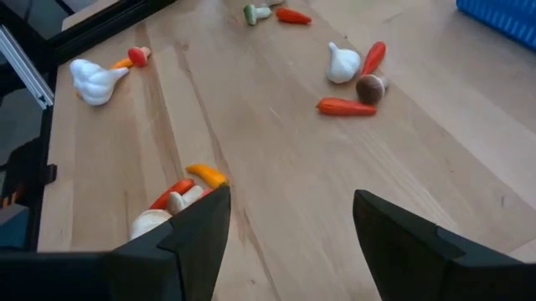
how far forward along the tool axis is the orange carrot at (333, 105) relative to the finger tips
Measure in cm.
16.6cm
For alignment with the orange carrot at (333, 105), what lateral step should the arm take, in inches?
right: 2.1in
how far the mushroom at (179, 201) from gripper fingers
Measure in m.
0.166m
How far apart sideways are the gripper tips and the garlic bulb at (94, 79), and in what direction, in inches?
left: 9.7in
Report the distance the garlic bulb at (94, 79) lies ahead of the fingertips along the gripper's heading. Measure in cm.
28.0cm
